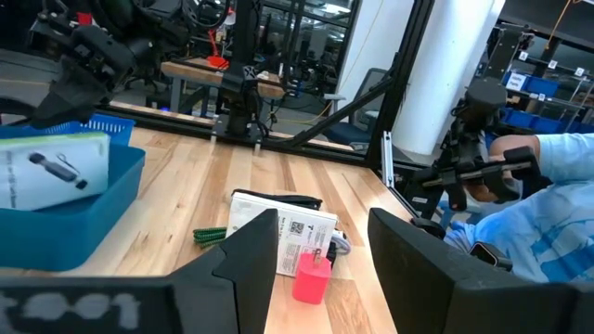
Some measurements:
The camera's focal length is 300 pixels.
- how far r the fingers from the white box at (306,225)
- 0.23 metres
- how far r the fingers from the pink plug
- 0.22 metres
